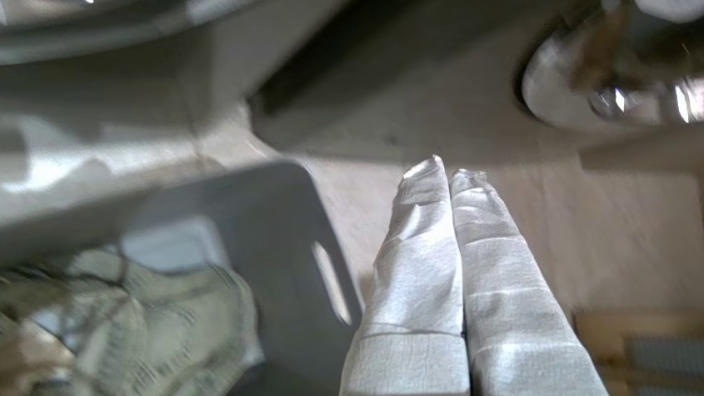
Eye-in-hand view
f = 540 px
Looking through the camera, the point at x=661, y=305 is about 1.21 m away.
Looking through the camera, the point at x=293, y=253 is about 0.57 m away.
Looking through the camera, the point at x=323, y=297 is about 0.56 m away.
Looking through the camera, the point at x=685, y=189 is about 1.34 m away.
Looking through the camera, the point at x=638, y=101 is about 0.62 m away.
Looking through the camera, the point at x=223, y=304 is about 0.69 m away.
